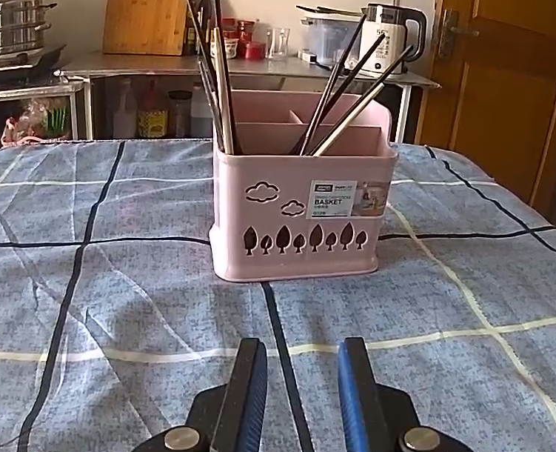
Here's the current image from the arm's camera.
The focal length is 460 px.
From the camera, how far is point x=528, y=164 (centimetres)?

173.8

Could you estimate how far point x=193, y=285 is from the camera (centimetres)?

35.7

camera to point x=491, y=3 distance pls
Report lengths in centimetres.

137.9

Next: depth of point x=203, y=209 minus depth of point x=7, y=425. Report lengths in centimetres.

26.3

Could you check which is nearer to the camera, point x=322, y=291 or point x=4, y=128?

point x=322, y=291

